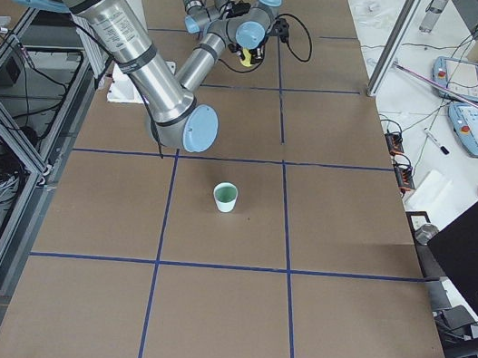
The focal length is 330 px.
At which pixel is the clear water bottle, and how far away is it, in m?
(434, 9), 1.825 m
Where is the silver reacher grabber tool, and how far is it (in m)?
(464, 98), 1.519 m
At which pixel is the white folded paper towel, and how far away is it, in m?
(435, 193), 1.264 m
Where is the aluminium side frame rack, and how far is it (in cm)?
(2, 129), 175.9 cm
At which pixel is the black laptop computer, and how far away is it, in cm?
(473, 252), 83.1 cm
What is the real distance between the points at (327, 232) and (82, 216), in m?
0.805
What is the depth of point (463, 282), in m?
0.897
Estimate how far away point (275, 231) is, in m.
1.081
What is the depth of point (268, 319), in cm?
93.1
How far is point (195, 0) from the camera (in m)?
1.447
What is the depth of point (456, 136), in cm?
143.4
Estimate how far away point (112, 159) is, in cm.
124.3
